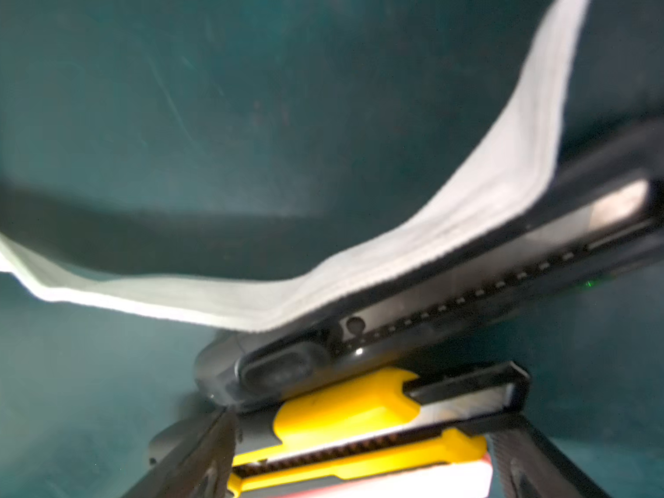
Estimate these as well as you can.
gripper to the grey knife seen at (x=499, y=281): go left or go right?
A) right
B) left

A) right

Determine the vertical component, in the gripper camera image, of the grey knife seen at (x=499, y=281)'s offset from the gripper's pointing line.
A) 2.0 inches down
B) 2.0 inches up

B) 2.0 inches up

